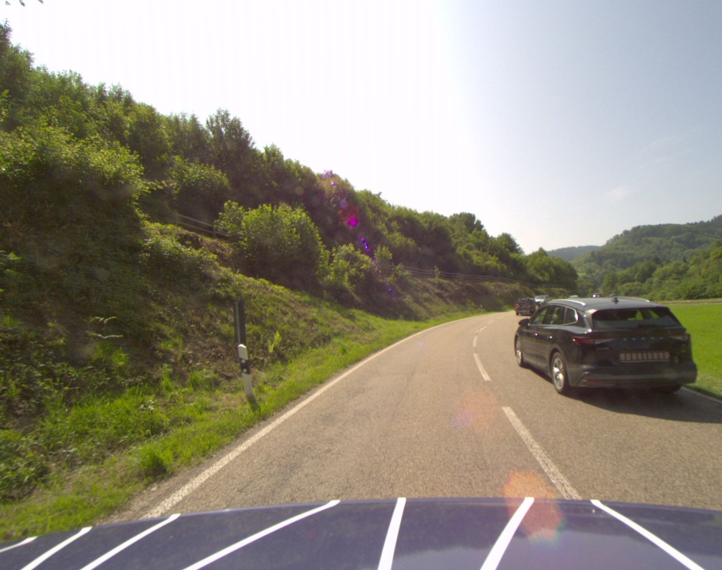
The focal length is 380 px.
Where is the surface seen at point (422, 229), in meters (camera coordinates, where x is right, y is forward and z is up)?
(9.08, 53.62, 7.91)

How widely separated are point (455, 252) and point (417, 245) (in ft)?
34.0

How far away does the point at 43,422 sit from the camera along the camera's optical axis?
4621 mm

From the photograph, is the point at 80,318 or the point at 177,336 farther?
the point at 177,336

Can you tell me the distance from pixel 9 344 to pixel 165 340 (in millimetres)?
2479

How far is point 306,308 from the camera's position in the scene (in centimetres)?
1407

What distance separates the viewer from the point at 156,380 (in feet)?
21.0

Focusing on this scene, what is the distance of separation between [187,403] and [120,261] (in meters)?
3.89

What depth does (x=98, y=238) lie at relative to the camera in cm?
854

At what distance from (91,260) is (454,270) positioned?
47.1m

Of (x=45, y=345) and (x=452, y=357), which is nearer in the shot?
(x=45, y=345)

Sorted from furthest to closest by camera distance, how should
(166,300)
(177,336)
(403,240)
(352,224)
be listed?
(403,240) > (352,224) > (166,300) > (177,336)

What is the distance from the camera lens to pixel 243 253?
18.2 metres

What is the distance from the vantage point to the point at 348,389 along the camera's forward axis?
7661mm

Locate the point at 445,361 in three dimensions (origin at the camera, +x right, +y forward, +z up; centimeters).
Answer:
(231, 980, -206)

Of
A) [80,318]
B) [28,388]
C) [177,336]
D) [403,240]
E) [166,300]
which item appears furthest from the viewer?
[403,240]

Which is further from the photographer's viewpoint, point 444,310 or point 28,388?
point 444,310

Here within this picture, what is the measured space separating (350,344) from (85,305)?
7691mm

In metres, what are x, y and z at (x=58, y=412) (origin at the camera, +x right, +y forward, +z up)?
(-3.54, 4.83, -1.53)

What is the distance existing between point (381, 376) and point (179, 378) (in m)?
4.19

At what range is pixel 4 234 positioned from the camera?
6.45 m

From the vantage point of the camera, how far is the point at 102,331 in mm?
6102

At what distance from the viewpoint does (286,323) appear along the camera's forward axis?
451 inches
